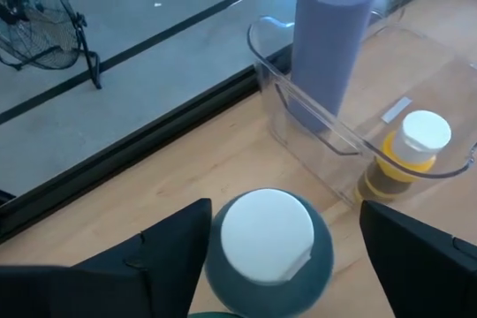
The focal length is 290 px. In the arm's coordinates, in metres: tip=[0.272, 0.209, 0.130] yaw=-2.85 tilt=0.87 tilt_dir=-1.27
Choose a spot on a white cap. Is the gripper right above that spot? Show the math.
White cap: pixel (268, 240)
Where the gripper would land: (285, 211)
Gap right in the picture ~ -0.007 m
Gap up in the picture ~ -0.017 m
Picture right, in the arm's axes = (cos(yaw), sin(yaw)) = (cos(-2.85), sin(-2.85)) = (-0.958, -0.287)
Picture up, in the arm's axes = (-sin(yaw), cos(yaw)) = (0.287, -0.958)
Move = gap right * picture right + gap up * picture up = -0.007 * (-0.958, -0.287) + (-0.017) * (0.287, -0.958) = (0.002, 0.018) m
Target = tip + move = (0.272, 0.209) + (0.002, 0.018) = (0.274, 0.227) m
Distance to move = sqrt(0.002**2 + 0.018**2) = 0.018 m
Lined up (within 0.02 m)? 0.018 < 0.02, so yes
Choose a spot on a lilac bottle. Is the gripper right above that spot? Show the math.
Lilac bottle: pixel (328, 44)
Where the gripper would land: (285, 211)
Gap right in the picture ~ 0.037 m
Gap up in the picture ~ 0.126 m
Picture right, in the arm's axes = (cos(yaw), sin(yaw)) = (cos(-2.85), sin(-2.85)) = (-0.958, -0.287)
Picture up, in the arm's axes = (-sin(yaw), cos(yaw)) = (0.287, -0.958)
Move = gap right * picture right + gap up * picture up = 0.037 * (-0.958, -0.287) + 0.126 * (0.287, -0.958) = (0.001, -0.131) m
Target = tip + move = (0.272, 0.209) + (0.001, -0.131) = (0.273, 0.078) m
Distance to move = sqrt(0.001**2 + (-0.131)**2) = 0.131 m
Lined up (within 0.02 m)? 0.131 >= 0.02, so no
